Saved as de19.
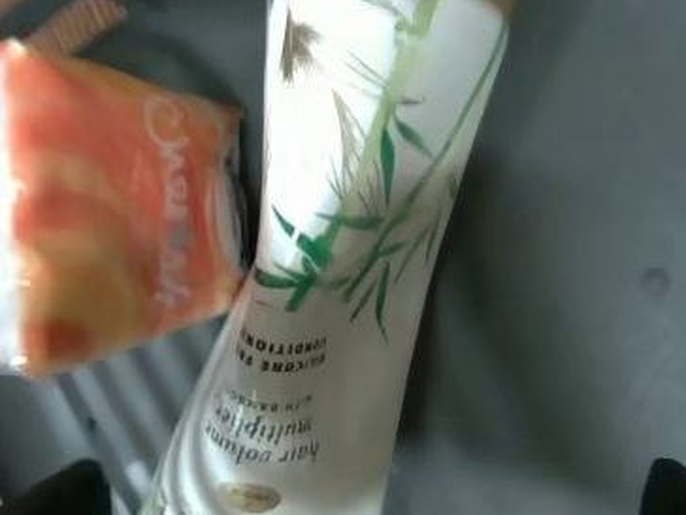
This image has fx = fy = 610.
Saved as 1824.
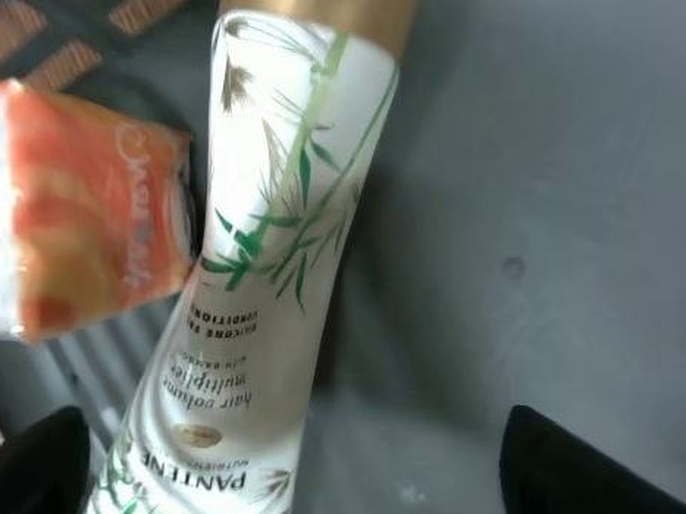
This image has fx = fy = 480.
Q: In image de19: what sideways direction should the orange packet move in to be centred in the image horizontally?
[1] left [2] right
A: 2
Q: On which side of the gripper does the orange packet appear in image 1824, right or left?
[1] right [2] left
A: 2
